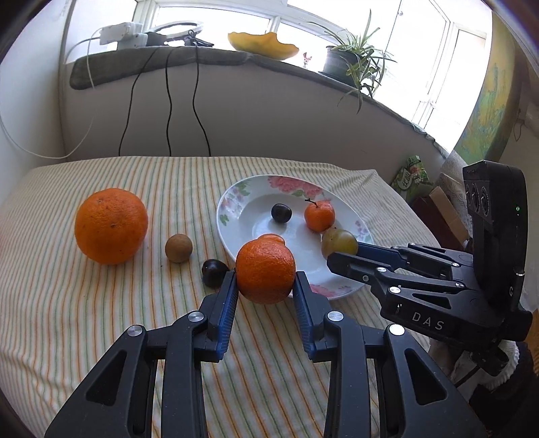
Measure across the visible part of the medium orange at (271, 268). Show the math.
True span ≈ 3.3 cm
Edge pixels: (235, 273), (295, 265)
Span in pixels = √((295 - 235)² + (273 - 265)²) = 61 px
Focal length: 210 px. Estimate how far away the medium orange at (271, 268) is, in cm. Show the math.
Distance from the camera = focal length × true span / span in pixels = 210 × 3.3 / 61 = 11.4 cm
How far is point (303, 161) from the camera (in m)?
0.586
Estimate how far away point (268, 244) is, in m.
0.116
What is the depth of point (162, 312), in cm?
13.7
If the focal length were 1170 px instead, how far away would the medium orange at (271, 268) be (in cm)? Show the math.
Distance from the camera = focal length × true span / span in pixels = 1170 × 3.3 / 61 = 63.3 cm
